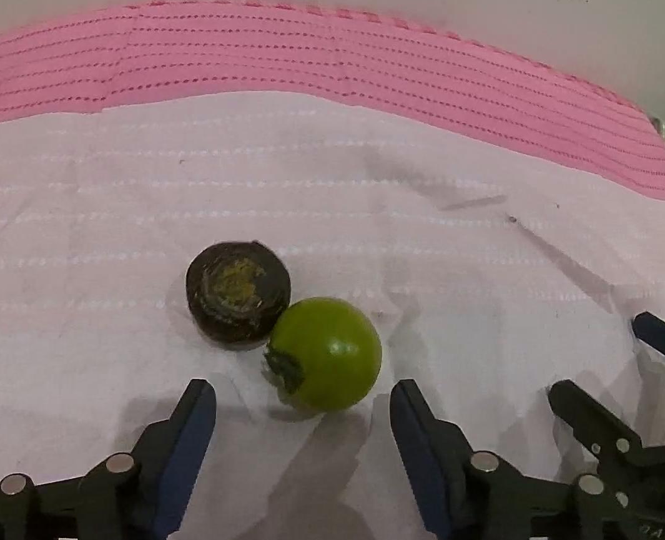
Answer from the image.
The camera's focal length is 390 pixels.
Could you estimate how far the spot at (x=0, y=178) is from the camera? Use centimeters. 14cm
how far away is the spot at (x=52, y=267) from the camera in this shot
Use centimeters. 13cm
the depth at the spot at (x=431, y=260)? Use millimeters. 171mm
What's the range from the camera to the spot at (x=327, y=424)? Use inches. 5in
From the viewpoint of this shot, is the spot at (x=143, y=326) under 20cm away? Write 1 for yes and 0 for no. 1
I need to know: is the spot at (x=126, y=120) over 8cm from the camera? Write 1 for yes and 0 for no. 1
